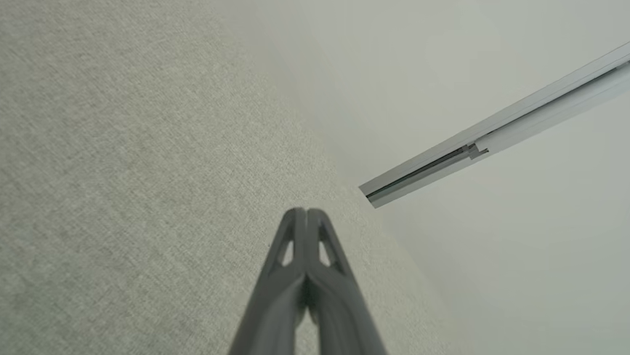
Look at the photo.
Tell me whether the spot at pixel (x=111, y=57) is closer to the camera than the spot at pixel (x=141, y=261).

no

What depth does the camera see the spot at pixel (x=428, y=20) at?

61.1 centimetres

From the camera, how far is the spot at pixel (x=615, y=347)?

83.2 centimetres

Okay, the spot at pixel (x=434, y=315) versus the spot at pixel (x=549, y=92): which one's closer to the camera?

the spot at pixel (x=434, y=315)

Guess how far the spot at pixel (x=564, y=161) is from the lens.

67.4 centimetres

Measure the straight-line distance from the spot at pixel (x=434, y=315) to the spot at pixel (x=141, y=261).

37.3 centimetres

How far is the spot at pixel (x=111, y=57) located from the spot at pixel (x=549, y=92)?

67.9 centimetres

